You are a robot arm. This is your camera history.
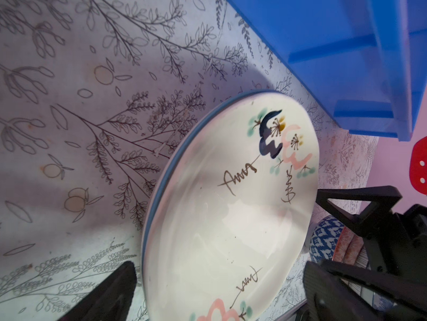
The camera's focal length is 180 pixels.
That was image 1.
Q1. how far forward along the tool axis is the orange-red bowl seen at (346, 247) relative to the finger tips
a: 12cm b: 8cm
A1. a

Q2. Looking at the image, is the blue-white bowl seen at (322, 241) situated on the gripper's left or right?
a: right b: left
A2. a

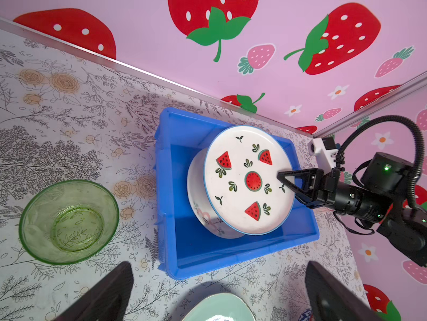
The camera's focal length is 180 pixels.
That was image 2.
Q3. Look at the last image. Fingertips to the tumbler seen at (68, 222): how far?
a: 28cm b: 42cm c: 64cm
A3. a

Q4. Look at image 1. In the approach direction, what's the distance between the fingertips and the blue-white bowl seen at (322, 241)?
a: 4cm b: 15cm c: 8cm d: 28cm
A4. b

